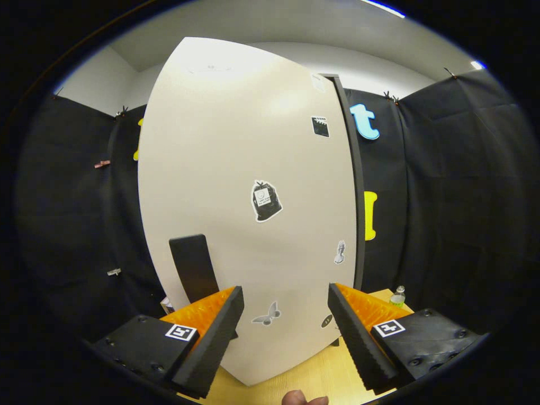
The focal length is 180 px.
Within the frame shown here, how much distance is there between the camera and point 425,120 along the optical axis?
675mm

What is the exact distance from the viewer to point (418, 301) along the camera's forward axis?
0.707 metres

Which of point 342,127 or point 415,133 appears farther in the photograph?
point 415,133

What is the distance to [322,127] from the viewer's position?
11.58 inches

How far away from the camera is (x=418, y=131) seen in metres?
0.760

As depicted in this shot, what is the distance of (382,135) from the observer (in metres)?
0.878

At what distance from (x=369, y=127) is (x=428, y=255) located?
91.5 centimetres

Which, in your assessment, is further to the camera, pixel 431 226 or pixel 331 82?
pixel 431 226

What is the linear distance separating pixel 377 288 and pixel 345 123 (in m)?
1.150

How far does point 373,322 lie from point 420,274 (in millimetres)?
1169

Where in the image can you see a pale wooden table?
(313, 376)

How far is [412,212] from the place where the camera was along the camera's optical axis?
0.868 metres

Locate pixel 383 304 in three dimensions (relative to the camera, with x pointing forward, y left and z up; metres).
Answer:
(0.085, -0.073, -0.076)

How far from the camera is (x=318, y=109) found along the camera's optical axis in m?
0.292

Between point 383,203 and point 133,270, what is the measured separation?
4.570 ft

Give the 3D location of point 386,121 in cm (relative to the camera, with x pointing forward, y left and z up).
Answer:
(87.8, -71.2, 59.8)

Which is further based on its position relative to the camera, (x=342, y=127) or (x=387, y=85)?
(x=387, y=85)

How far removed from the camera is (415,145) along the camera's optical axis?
809 mm
